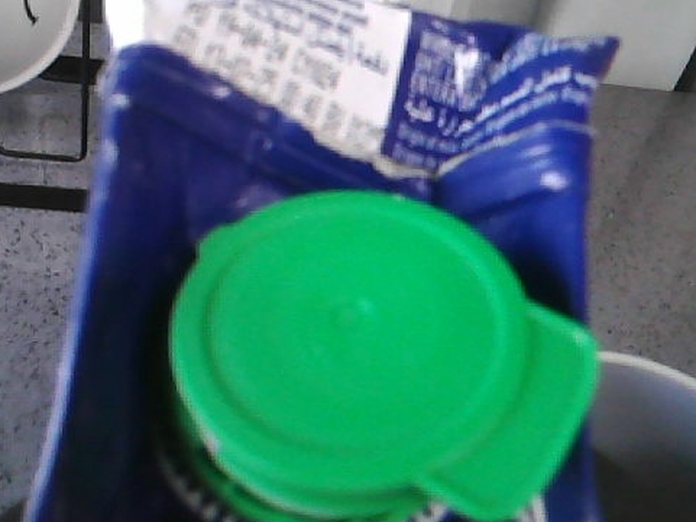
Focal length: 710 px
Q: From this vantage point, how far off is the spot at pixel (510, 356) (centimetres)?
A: It's 6 centimetres away.
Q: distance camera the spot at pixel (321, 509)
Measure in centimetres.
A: 6 centimetres.
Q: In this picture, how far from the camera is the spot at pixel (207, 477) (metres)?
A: Around 0.07 metres.
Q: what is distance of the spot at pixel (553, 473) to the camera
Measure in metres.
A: Close to 0.07 metres.
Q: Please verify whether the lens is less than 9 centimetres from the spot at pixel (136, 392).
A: Yes
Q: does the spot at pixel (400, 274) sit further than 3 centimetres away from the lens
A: Yes
